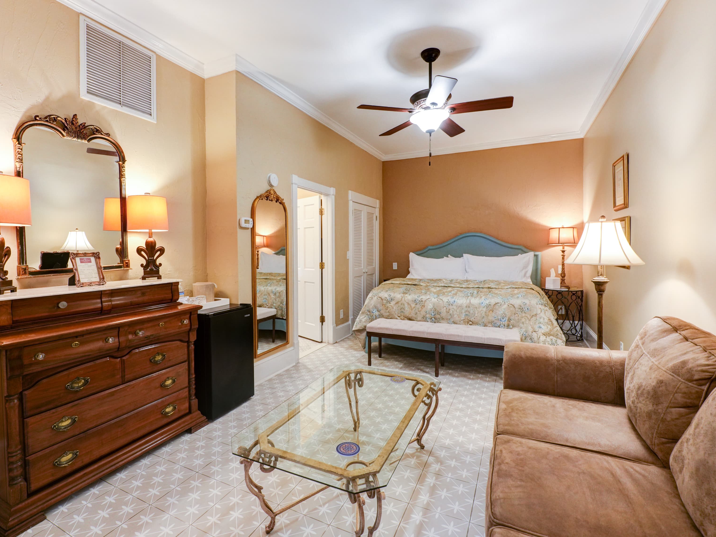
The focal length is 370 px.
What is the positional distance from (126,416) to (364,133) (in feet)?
14.1

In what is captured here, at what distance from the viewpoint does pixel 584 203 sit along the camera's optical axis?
5.12 m

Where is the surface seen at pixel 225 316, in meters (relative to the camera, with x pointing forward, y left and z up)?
(2.68, 0.99, -0.36)

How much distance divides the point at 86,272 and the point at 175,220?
92 centimetres

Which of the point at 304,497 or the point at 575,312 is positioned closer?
the point at 304,497

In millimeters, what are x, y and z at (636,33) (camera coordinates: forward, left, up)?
(2798, -2053, 1738)

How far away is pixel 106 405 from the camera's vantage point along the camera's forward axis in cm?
193

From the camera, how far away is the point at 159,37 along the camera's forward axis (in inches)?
106

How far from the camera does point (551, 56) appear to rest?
125 inches

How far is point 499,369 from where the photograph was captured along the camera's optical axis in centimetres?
375

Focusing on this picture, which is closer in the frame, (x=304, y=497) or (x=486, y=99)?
(x=304, y=497)

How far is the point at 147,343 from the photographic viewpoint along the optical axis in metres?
2.17

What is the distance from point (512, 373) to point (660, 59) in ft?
7.47

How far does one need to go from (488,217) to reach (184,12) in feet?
15.7

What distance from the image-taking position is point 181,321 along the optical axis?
2373 millimetres

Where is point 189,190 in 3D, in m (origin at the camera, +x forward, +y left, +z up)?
(3.03, 1.44, 0.66)

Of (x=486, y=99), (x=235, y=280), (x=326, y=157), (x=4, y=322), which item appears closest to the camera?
(x=4, y=322)

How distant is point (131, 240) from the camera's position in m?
2.57

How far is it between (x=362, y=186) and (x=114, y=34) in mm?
3560

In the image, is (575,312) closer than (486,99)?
No

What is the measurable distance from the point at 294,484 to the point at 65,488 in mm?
1109

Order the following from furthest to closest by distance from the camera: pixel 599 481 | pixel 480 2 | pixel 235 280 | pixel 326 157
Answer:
pixel 326 157
pixel 235 280
pixel 480 2
pixel 599 481

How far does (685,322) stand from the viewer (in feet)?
5.62
